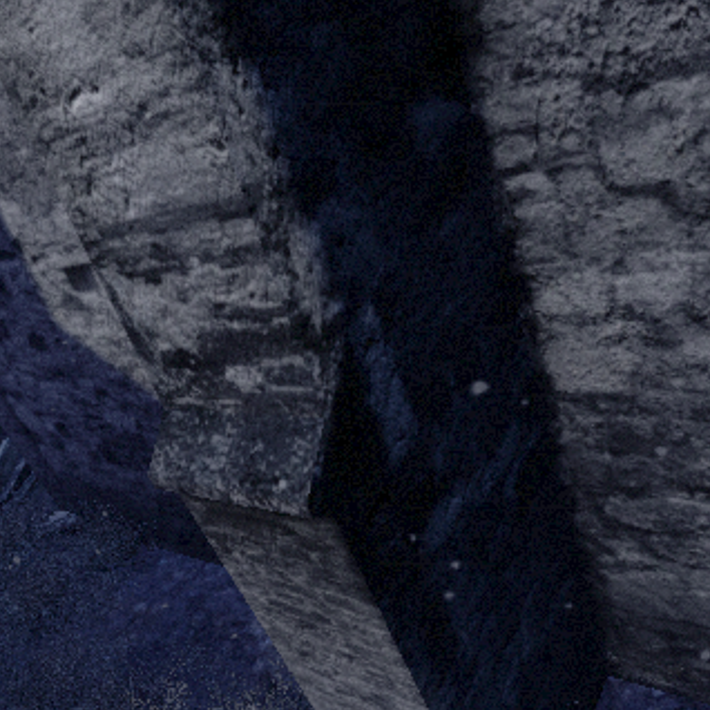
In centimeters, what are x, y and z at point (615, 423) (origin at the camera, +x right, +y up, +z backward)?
(89, -26, -270)

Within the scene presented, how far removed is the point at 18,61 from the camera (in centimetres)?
160

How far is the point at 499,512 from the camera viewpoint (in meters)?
2.53

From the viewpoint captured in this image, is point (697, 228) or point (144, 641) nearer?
point (697, 228)

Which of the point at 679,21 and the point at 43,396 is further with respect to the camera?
the point at 43,396

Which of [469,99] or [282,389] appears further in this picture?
[469,99]

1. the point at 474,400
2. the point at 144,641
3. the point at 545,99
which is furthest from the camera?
the point at 144,641

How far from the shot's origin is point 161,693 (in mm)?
4038

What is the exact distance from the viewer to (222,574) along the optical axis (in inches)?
196

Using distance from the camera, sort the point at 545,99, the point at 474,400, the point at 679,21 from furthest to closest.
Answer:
1. the point at 474,400
2. the point at 545,99
3. the point at 679,21

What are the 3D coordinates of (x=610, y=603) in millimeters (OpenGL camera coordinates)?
(1085, -1101, -3257)

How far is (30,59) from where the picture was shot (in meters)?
1.58

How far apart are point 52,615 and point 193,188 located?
4.36m

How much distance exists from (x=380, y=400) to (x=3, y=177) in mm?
2765

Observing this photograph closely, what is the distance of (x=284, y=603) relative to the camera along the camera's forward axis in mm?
2213

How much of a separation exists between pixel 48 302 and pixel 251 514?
2775mm

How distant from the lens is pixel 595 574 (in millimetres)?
3199

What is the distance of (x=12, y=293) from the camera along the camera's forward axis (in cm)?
427

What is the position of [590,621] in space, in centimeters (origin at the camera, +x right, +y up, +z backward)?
(103, -121, -333)

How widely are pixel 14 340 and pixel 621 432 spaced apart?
3809mm

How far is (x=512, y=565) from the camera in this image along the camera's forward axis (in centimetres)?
263

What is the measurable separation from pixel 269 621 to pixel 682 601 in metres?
1.72

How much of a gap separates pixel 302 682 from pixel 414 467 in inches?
42.3
